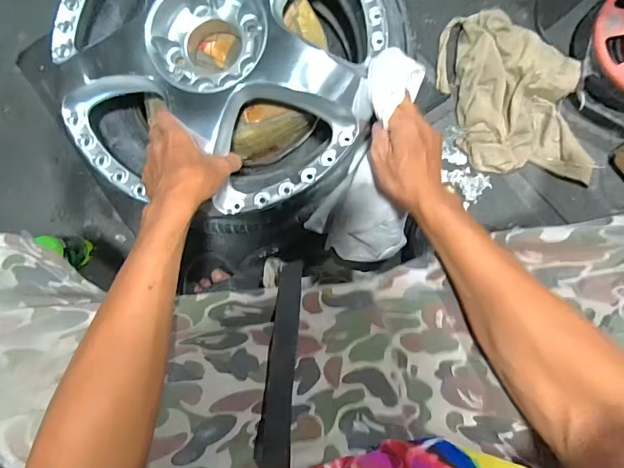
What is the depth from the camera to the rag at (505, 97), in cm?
68.5
